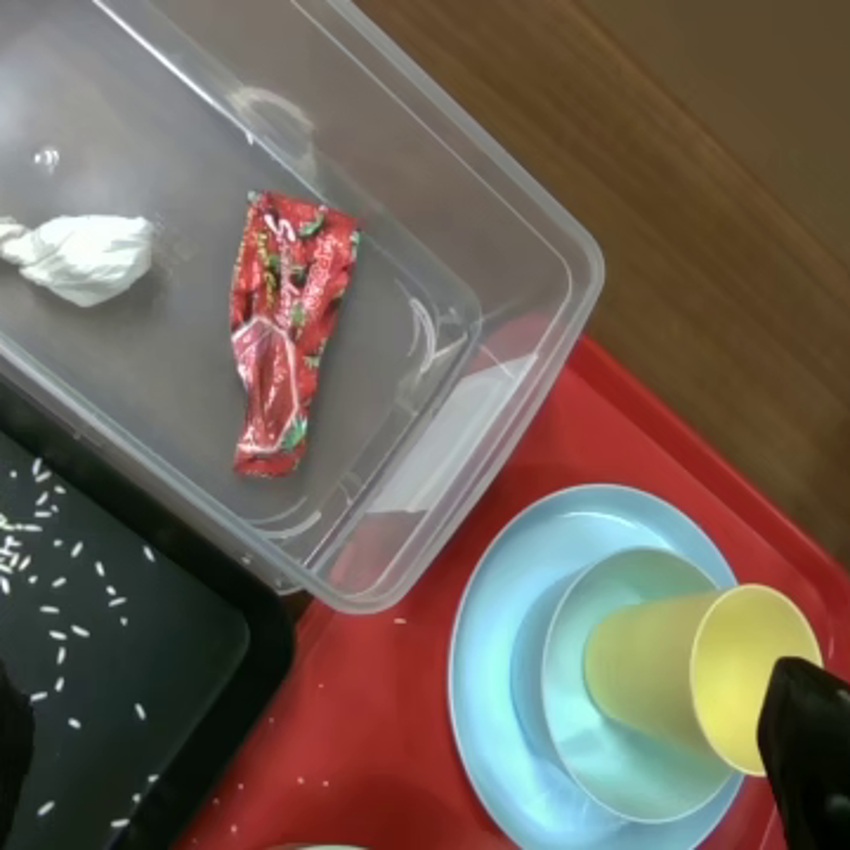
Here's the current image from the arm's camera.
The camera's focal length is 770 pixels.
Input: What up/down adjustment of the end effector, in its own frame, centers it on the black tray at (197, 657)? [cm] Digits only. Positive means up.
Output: -15.5
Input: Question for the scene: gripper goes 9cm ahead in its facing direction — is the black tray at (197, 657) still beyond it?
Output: Yes.
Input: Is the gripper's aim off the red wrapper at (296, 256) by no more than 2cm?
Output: No.
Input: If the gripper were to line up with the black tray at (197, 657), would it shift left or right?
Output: left
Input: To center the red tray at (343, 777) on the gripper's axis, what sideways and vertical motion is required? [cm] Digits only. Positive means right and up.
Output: (-2.3, -21.1)
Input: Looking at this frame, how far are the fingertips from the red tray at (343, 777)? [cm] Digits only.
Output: 26.6
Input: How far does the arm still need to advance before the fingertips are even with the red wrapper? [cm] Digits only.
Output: 28.6
